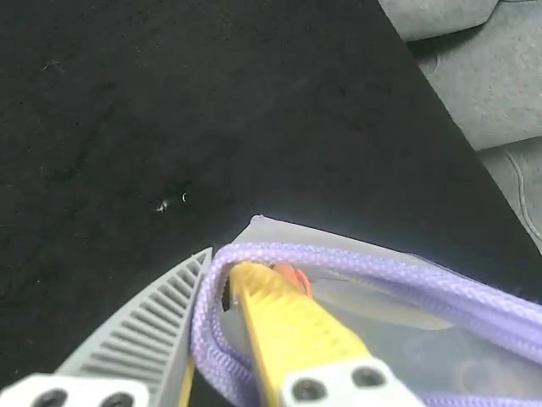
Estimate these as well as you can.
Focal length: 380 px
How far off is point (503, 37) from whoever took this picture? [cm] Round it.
roughly 38 centimetres
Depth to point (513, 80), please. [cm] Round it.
roughly 40 centimetres
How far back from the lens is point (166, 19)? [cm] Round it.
roughly 28 centimetres
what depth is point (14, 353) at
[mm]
roughly 236 millimetres
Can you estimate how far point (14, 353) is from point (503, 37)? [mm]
roughly 491 millimetres
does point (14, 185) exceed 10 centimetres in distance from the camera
yes
